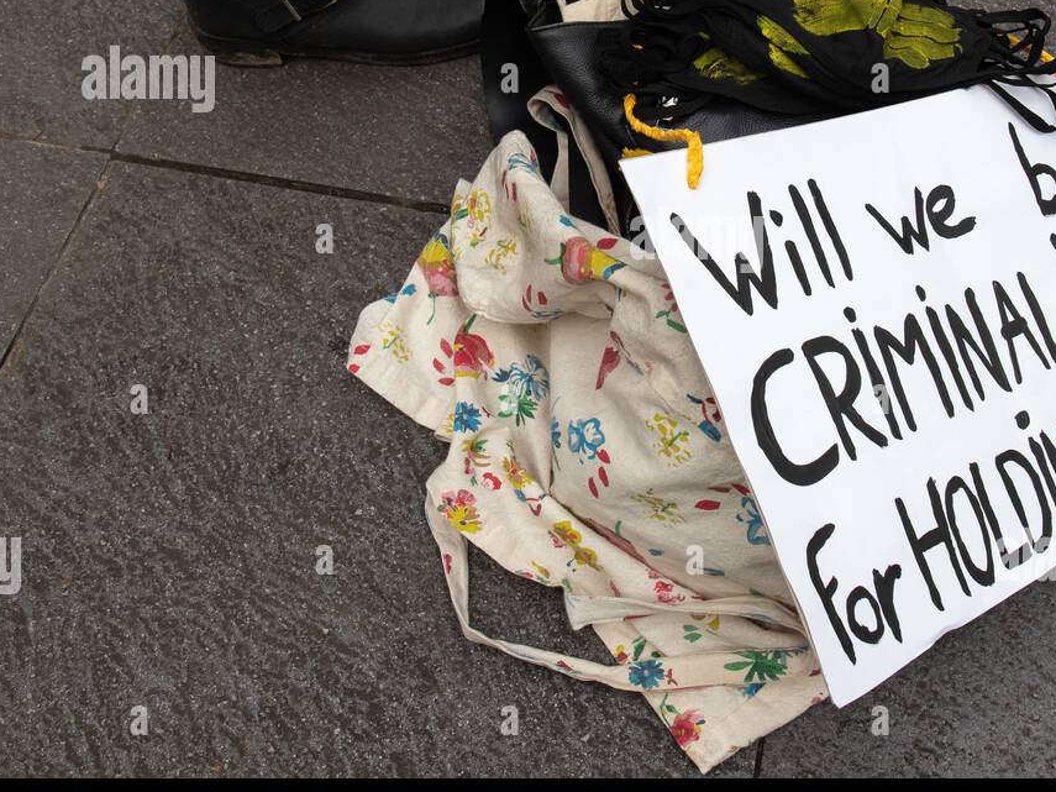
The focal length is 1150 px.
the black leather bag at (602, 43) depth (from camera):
30 in.
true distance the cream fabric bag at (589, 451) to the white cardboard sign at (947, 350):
9 in.
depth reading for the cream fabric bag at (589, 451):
30 in.
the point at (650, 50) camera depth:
30 in.
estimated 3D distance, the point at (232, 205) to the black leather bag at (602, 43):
14 in.
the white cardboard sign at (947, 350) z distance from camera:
29 in.
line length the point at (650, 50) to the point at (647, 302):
7 in.
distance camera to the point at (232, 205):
37 in.
